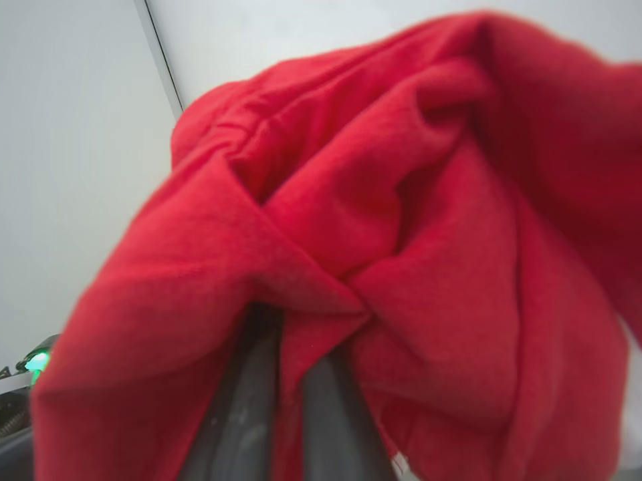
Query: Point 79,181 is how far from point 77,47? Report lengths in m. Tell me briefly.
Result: approx 0.242 m
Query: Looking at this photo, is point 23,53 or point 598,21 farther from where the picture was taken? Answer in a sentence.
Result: It would be point 23,53.
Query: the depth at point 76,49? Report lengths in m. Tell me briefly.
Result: Roughly 0.590 m.
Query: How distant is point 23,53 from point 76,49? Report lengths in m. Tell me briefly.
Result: Estimated: 0.085 m.
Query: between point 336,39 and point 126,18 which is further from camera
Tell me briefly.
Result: point 126,18
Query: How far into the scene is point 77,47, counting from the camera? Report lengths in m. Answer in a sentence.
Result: It's 0.590 m away.
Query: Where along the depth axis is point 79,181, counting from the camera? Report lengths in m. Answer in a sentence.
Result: I'd say 0.612 m.
